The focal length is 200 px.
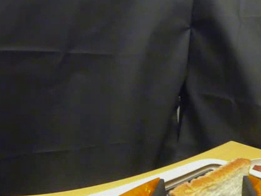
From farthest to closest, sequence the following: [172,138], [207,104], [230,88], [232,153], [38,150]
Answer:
[172,138], [207,104], [230,88], [38,150], [232,153]

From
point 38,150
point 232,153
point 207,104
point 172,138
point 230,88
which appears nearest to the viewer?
point 232,153

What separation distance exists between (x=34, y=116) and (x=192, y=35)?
2.622 feet

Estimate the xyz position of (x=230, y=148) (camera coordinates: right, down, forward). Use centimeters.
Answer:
(31.8, 19.4, 59.3)

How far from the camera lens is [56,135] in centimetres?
68.4

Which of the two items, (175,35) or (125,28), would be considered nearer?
(125,28)

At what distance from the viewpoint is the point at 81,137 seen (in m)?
0.729

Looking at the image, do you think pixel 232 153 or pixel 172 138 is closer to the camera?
pixel 232 153

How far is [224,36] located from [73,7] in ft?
2.057

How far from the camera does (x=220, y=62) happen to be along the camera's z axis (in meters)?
0.797

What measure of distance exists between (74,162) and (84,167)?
48mm

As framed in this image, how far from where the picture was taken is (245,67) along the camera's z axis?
691 millimetres

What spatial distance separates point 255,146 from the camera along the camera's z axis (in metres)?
0.650

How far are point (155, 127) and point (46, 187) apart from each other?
555mm

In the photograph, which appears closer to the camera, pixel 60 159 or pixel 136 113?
pixel 60 159

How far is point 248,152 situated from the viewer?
554mm

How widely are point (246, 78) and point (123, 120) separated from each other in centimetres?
51.6

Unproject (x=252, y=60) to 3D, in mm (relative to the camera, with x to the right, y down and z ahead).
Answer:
(457, -169, 667)

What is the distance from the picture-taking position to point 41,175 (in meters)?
0.657

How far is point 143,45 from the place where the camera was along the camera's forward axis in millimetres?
812

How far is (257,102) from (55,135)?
75.0 centimetres

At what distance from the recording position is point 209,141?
84.6cm

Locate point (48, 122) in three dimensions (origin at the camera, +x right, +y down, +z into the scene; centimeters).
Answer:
(-29.4, 9.2, 66.8)
